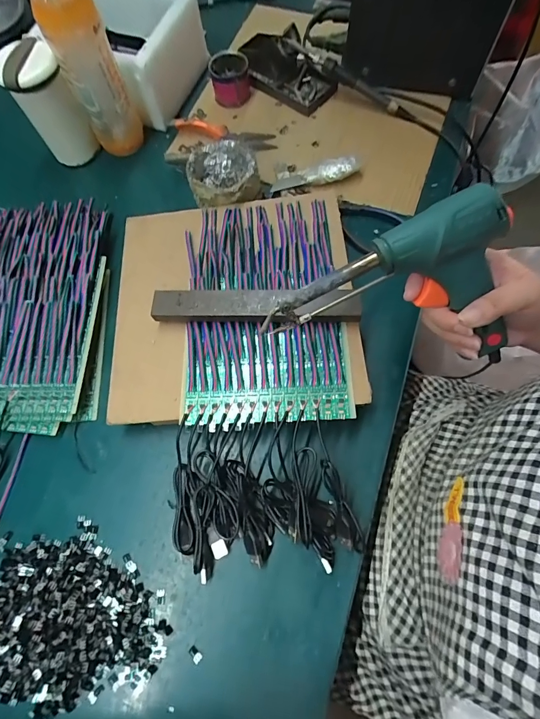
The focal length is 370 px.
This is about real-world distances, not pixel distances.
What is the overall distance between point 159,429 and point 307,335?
18.3 centimetres

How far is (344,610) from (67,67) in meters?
0.654

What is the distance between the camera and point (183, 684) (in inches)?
12.09

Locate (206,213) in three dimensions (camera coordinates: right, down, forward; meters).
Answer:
(-0.076, -0.174, 0.442)

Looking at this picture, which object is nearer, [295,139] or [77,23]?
[77,23]

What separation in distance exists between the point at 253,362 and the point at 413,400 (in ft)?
0.761

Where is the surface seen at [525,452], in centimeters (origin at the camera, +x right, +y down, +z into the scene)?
(16.7, 6.0, 24.2)

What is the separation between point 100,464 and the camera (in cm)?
38.4

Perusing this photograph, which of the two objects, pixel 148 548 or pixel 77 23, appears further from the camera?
pixel 77 23

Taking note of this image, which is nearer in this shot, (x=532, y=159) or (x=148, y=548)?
(x=148, y=548)

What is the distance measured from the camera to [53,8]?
395 mm

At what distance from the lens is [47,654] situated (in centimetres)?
31.2

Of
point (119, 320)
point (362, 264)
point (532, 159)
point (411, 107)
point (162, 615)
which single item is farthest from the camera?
point (532, 159)

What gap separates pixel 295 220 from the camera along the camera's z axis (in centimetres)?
42.8

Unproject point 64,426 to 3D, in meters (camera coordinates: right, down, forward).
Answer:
(-0.220, 0.072, 0.397)

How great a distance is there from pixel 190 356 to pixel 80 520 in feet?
0.629

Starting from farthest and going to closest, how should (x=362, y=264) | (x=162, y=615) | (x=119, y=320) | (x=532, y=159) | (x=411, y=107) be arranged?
1. (x=532, y=159)
2. (x=411, y=107)
3. (x=119, y=320)
4. (x=162, y=615)
5. (x=362, y=264)

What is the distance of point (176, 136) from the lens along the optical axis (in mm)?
554

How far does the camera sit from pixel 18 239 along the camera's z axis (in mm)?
465

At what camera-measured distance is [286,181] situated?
49.3cm

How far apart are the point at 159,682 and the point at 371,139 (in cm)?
69.9

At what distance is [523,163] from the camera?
138.0cm

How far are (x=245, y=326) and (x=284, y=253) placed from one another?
3.78 inches
